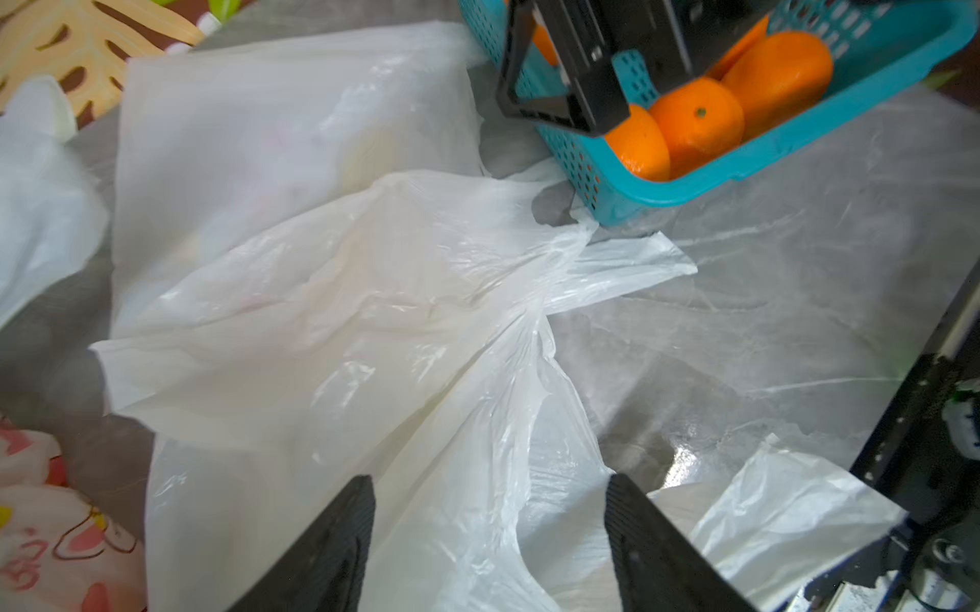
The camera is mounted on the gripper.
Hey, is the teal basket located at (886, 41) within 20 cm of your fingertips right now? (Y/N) N
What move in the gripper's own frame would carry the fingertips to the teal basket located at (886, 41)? 27.3 cm to the right, 13.2 cm up, 22.3 cm forward
